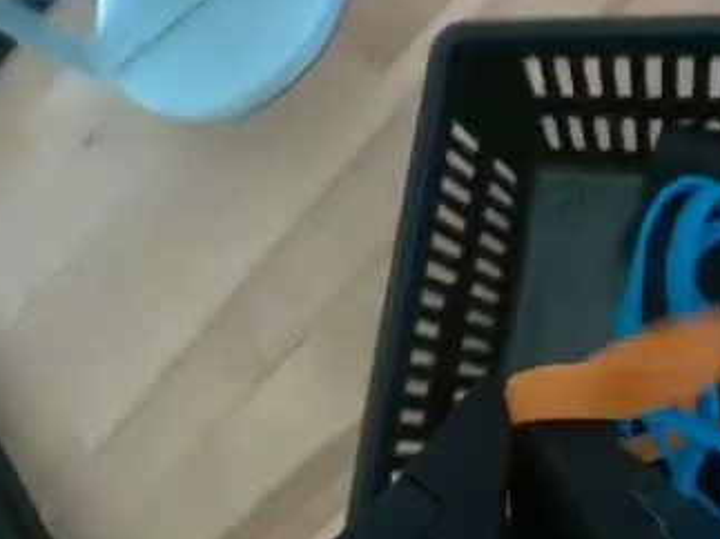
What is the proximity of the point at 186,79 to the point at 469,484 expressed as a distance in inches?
8.71

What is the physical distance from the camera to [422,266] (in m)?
0.17

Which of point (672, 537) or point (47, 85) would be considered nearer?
point (672, 537)

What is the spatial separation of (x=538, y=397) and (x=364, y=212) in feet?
0.46

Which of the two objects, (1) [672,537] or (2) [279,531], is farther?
(2) [279,531]

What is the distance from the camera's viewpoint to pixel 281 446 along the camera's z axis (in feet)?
0.74

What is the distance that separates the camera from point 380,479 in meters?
0.16

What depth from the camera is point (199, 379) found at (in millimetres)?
244

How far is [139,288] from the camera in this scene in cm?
26.3

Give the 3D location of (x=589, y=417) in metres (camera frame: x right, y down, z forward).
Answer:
(0.031, 0.020, 0.094)

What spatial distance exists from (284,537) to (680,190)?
0.15m

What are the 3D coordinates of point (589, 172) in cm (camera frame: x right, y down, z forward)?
(6.5, -2.7, 19.9)

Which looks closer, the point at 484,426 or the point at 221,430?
the point at 484,426

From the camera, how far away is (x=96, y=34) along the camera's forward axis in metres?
0.27

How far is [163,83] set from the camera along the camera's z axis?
264mm

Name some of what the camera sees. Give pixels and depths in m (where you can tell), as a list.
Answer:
- orange rubber band (640, 366)
- black basket (694, 38): 0.145 m

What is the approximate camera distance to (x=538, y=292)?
0.652 ft

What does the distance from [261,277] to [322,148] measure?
4.7 cm
